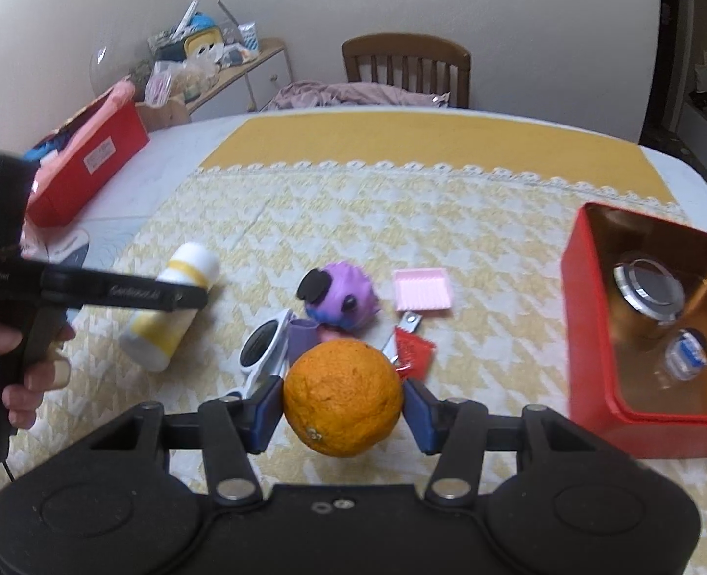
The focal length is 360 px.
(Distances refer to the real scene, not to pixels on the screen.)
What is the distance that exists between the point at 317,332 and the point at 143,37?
1120 millimetres

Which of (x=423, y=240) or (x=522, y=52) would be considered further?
(x=522, y=52)

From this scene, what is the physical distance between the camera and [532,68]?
92.5 centimetres

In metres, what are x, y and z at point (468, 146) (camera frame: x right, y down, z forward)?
(0.150, -0.184, 0.434)

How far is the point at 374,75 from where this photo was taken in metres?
1.064

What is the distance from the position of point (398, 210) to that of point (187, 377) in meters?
0.251

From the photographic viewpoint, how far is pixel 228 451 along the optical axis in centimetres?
6.7

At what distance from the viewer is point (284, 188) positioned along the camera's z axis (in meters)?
0.414

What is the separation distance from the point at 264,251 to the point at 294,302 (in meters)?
0.077

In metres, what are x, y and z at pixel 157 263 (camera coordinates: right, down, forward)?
(-0.216, -0.027, 0.362)

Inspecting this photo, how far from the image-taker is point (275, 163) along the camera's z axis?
46.3cm

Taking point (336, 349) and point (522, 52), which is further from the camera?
point (522, 52)

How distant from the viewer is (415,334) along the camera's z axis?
26.4 cm

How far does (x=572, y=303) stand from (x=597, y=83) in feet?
3.760

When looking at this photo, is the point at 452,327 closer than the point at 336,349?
No

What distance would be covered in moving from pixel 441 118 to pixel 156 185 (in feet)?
1.484

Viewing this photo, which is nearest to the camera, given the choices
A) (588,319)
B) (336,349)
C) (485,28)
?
(336,349)

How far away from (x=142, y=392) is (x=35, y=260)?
157 mm

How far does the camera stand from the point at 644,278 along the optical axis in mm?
226

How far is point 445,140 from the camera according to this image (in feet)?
1.466

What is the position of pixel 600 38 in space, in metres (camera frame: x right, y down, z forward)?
(0.792, -0.800, 0.751)

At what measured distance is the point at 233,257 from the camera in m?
0.348

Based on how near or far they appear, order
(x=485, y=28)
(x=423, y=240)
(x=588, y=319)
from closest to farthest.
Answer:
1. (x=588, y=319)
2. (x=423, y=240)
3. (x=485, y=28)
